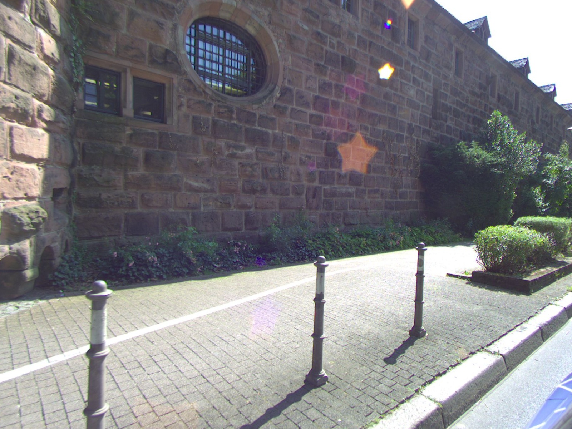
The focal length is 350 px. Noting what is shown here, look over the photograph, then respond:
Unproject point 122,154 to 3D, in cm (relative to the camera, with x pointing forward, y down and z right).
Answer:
(653, -107, -303)

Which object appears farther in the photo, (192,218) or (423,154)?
(423,154)

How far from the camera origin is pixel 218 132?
7.89 m

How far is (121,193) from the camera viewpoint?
6576mm

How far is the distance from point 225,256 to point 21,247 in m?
3.51

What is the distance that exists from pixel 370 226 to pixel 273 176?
444 centimetres

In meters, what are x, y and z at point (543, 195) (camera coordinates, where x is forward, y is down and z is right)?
(19.45, -1.02, 14.10)

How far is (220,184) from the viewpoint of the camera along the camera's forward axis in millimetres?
8001

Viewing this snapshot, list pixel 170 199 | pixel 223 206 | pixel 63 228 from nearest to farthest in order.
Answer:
pixel 63 228
pixel 170 199
pixel 223 206

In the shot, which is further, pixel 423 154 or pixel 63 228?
pixel 423 154

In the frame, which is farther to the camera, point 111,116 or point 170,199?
point 170,199

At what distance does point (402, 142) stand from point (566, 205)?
1938 centimetres

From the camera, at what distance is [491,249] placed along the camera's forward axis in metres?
6.19

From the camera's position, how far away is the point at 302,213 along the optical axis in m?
9.50

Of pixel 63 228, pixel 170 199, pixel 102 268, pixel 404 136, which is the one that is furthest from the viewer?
pixel 404 136

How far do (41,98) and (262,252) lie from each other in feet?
15.9

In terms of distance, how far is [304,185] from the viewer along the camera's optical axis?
9.73 meters

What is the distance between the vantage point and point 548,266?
6504 millimetres

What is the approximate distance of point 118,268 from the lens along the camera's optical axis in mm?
5687

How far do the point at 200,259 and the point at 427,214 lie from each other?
10665 mm

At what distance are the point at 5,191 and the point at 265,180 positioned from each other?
18.5 feet

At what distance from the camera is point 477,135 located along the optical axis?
15.9 m

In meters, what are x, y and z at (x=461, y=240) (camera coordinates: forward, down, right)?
(12.52, 0.88, 6.17)
